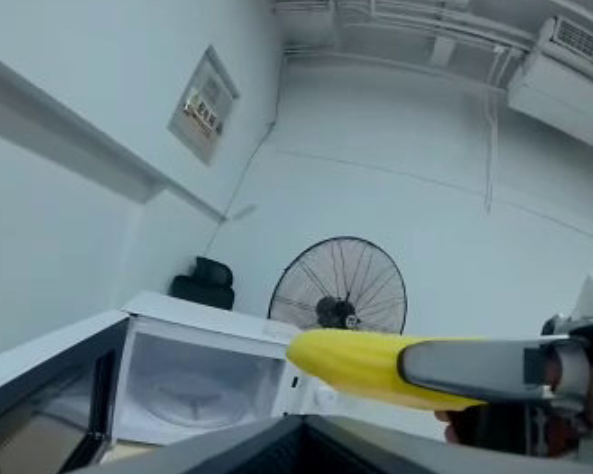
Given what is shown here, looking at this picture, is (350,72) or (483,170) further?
(350,72)

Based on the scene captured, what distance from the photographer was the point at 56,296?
93.6 cm

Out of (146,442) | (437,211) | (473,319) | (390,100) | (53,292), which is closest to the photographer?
(146,442)

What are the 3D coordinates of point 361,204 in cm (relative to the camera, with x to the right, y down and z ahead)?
(45.0, -23.2, 189.0)

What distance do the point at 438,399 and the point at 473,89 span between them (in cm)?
267.5

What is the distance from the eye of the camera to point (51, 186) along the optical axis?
864 millimetres

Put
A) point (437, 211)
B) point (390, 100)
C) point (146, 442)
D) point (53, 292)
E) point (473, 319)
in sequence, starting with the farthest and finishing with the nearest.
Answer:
point (390, 100)
point (437, 211)
point (473, 319)
point (53, 292)
point (146, 442)

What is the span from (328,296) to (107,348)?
107.6 cm

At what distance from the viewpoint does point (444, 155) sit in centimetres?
188.4

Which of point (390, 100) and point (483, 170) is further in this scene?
point (390, 100)

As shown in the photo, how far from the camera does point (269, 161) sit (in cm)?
211.7

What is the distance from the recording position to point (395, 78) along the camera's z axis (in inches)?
83.01

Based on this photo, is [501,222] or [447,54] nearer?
[501,222]

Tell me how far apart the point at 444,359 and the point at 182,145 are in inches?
59.96

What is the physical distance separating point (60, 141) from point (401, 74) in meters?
2.370

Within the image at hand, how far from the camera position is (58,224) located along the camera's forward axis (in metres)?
0.922

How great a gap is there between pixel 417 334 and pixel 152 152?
1.816 m

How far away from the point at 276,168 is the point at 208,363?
1668mm

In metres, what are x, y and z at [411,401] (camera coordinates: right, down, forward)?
(0.073, 0.100, 0.142)

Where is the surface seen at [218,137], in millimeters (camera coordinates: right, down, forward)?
(-490, -644, 1705)

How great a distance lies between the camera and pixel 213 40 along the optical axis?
1.362 m

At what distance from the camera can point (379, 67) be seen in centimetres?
216.1

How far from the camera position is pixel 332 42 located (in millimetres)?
2070
